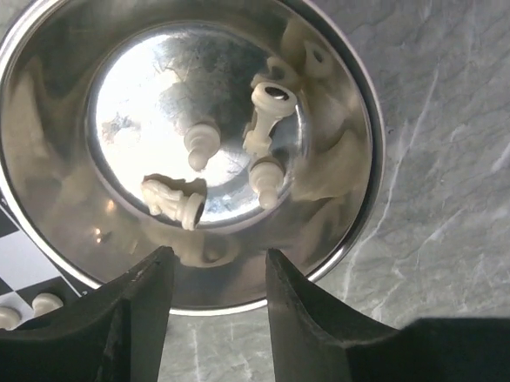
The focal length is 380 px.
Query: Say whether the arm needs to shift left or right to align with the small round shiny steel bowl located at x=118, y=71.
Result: left
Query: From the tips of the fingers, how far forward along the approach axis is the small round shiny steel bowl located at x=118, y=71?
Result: approx. 5.7 cm
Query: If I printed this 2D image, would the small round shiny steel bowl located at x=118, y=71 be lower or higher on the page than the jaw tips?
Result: higher
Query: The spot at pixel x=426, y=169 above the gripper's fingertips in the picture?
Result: yes
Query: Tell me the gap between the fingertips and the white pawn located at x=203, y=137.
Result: approx. 5.2 cm
